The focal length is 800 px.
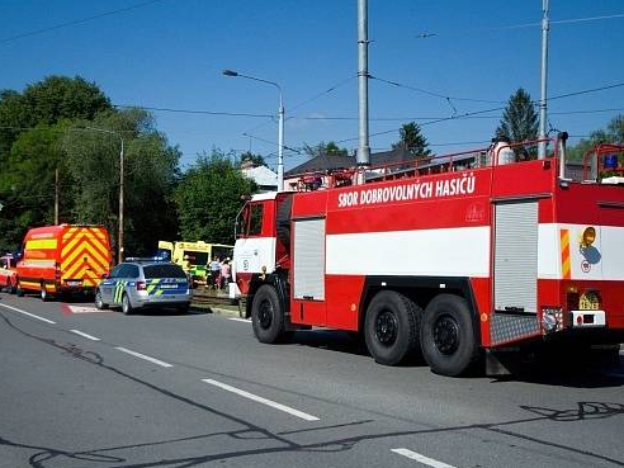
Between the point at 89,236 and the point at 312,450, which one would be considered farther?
the point at 89,236

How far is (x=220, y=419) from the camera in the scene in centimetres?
812

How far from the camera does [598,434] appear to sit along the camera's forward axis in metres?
7.50

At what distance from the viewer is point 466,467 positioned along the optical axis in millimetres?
6262

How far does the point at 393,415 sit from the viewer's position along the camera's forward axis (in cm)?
837

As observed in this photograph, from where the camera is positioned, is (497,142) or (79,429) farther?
(497,142)

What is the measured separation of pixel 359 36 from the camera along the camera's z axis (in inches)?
790

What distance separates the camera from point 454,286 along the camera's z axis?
430 inches

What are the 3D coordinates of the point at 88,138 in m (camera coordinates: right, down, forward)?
(-15.98, -6.79, 56.57)

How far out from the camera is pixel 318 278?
46.0 ft

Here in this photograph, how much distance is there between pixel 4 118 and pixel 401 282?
67.0m

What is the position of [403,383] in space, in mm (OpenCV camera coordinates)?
(1205, 1967, 10612)

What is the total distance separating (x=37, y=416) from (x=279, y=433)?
266 centimetres

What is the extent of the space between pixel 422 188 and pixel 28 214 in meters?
61.2

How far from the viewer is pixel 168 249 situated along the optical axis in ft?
164

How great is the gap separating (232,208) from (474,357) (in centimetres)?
4920

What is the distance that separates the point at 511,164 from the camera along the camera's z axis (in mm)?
10334

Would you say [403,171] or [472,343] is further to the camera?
[403,171]

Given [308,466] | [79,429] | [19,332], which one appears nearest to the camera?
[308,466]

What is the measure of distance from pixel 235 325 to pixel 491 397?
11.4m

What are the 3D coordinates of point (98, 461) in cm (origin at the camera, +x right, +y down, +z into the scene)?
(-172, 183, 639)

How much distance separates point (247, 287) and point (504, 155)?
719 cm

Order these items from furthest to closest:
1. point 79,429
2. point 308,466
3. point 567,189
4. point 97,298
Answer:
point 97,298
point 567,189
point 79,429
point 308,466
